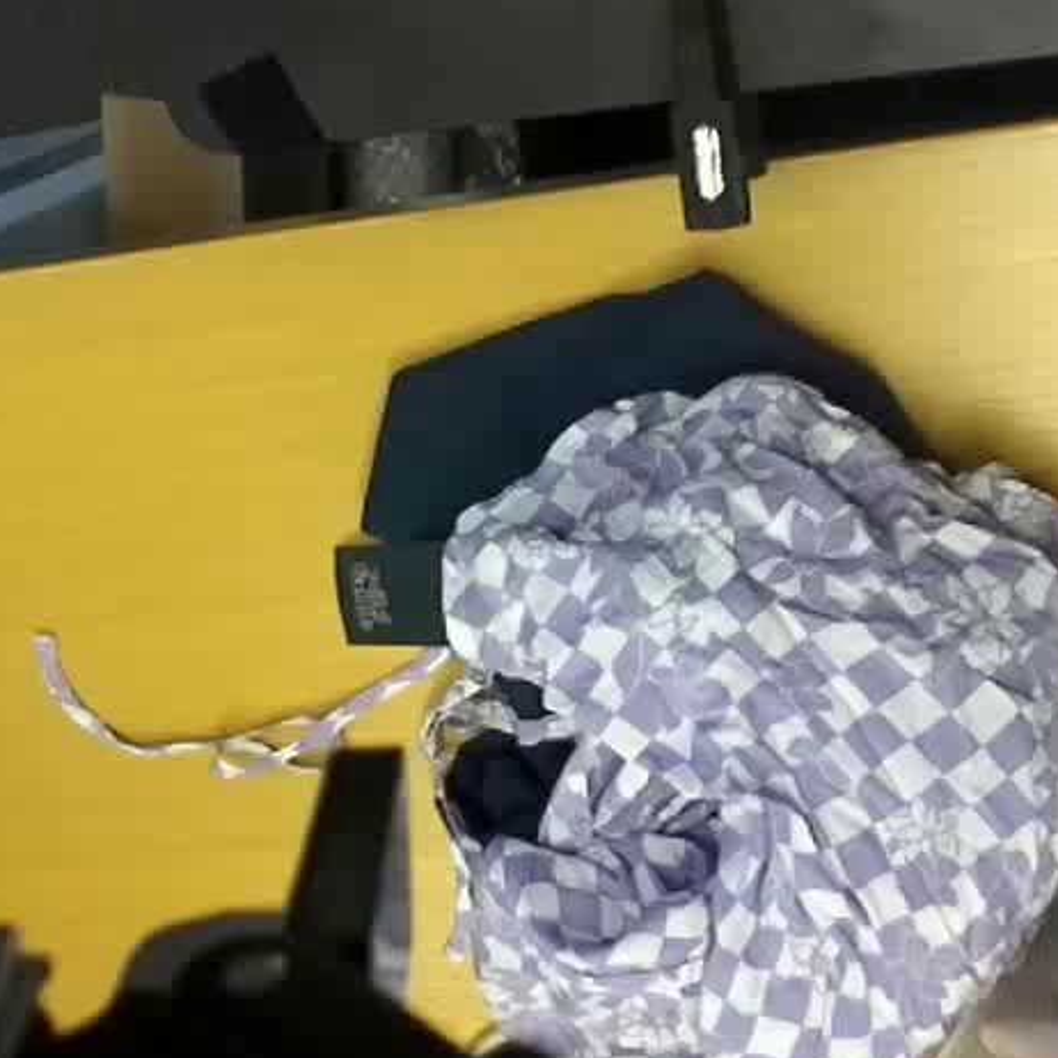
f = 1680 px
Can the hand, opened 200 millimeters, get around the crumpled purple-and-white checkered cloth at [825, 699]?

No

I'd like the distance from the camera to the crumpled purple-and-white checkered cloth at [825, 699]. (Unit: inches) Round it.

21 inches

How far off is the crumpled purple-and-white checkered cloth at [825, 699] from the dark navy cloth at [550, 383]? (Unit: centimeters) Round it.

16 centimeters

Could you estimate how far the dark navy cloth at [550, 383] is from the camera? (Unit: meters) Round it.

0.60 meters

